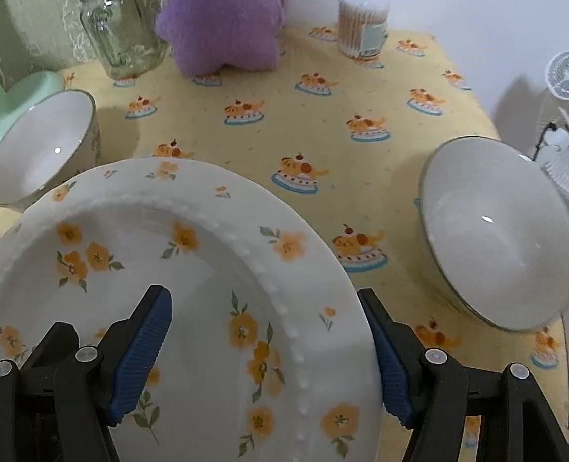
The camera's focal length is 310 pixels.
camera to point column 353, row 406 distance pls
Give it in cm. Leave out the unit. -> 8.1
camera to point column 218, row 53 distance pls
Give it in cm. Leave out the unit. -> 27.9
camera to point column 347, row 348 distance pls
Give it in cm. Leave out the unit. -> 9.0
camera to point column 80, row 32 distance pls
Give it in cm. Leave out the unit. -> 31.3
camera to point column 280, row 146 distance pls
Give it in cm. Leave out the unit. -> 25.9
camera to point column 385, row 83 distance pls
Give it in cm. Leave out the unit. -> 29.4
